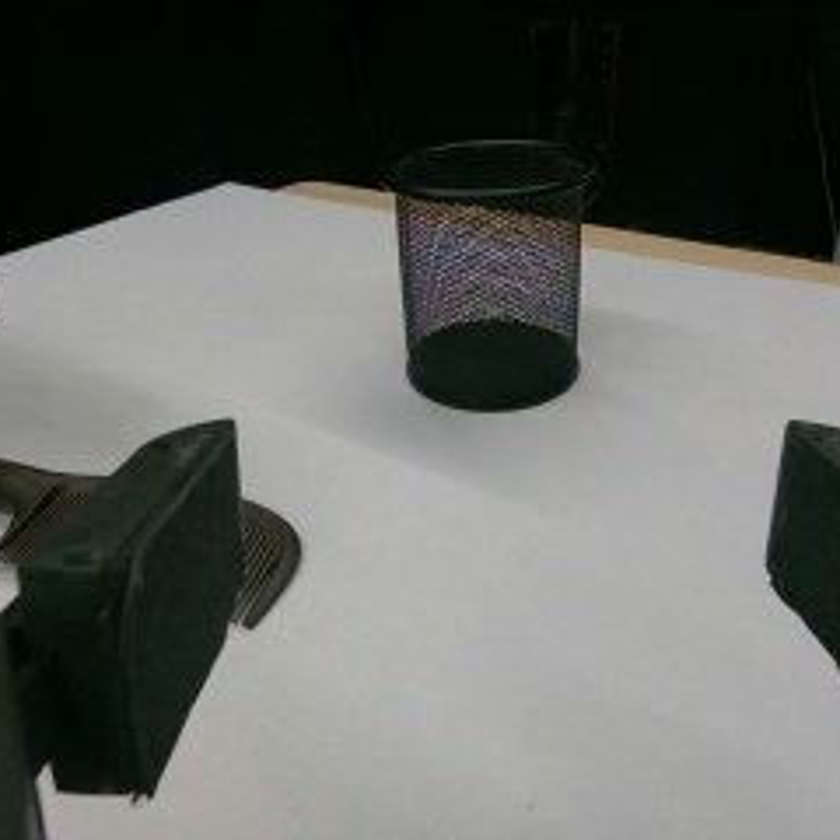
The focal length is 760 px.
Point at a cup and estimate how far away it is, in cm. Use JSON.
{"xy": [495, 278], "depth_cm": 30.5}
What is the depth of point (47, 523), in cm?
27.6
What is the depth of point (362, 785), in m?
0.194
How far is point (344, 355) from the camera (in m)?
0.394
